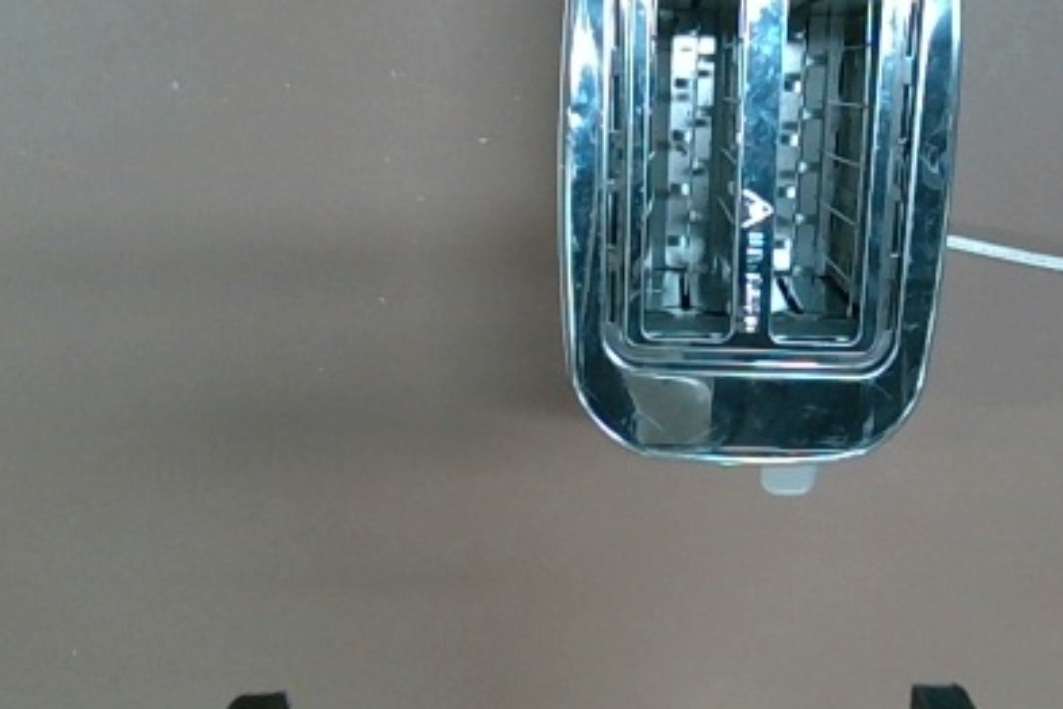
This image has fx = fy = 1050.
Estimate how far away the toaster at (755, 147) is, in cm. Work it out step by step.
Real size: about 15.4 cm
Endpoints: (558, 140), (950, 154)
Size in pixels = sqrt((950 - 558)^2 + (154 - 140)^2) = 392 px
Distance = focal length * real size / size in pixels = 1050 * 15.4 / 392 = 41.2 cm
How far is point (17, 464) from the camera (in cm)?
62.4
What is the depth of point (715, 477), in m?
0.628
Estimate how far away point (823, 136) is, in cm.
46.8
